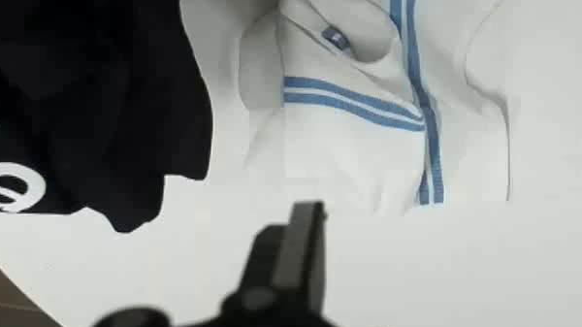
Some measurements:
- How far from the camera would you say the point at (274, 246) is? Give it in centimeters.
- 14.4 centimeters
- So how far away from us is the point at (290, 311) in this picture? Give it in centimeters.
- 11.6 centimeters
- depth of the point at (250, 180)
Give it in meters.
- 0.712 meters
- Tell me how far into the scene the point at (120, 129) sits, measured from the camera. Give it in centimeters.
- 42.1 centimeters
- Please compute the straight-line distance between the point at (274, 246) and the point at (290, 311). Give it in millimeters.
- 29 millimeters
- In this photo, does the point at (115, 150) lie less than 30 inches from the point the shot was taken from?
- yes
